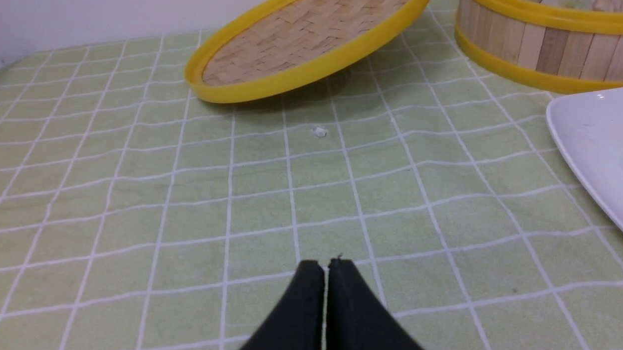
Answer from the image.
> Where in the image do you see the lid, and how far from the camera (in centimeters)? Answer in JSON.
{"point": [303, 41], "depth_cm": 49.3}
> Based on this photo, what's the distance between the spot at <157, 53> and the spot at <386, 96>, in centimeters? Answer in JSON.
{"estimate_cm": 29.3}
